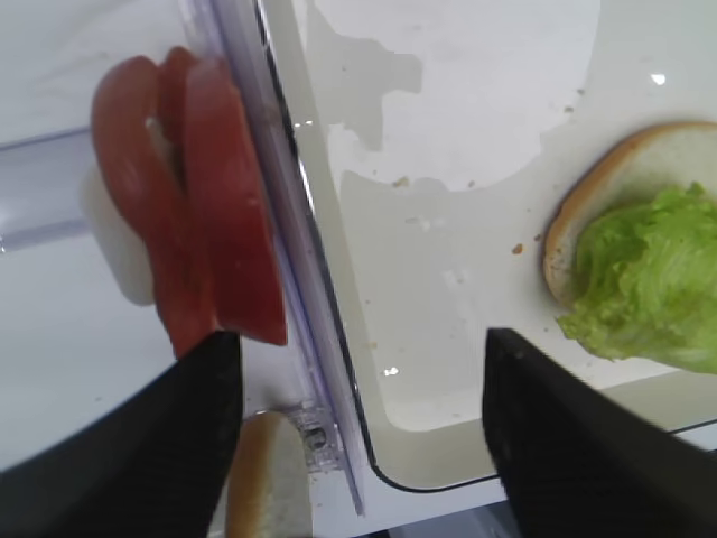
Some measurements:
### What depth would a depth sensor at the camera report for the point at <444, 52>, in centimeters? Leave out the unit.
17.6

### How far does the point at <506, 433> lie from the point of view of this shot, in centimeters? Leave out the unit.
10.5

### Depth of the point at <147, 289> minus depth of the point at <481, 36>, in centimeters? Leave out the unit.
-3.7

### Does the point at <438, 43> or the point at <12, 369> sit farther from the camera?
point at <12, 369>

